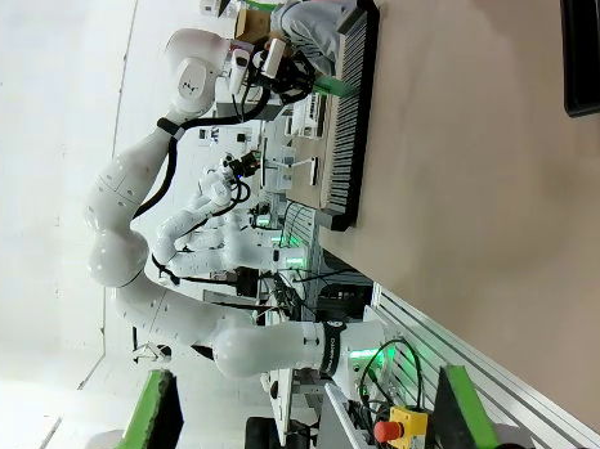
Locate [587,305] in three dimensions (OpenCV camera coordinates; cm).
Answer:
(20.6, 5.5, 28.3)

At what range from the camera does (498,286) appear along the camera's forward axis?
1.328 ft

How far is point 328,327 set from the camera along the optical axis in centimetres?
104.5

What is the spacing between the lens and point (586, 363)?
0.274 m

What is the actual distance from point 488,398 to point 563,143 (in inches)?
16.36

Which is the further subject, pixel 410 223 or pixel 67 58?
pixel 67 58

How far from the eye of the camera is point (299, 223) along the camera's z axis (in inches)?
103.48

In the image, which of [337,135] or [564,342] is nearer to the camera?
[564,342]

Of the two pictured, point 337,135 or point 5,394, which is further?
point 5,394

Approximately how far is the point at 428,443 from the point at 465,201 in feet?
1.612

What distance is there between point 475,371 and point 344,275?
1518mm

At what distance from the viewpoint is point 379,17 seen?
0.857 metres

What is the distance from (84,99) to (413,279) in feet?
17.440

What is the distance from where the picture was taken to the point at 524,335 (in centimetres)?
35.3

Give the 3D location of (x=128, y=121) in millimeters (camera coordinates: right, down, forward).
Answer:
(-2008, -1227, 5098)

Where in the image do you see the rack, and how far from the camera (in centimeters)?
[349, 109], 94.8 centimeters

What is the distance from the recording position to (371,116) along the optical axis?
861 millimetres

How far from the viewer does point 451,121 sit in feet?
1.758
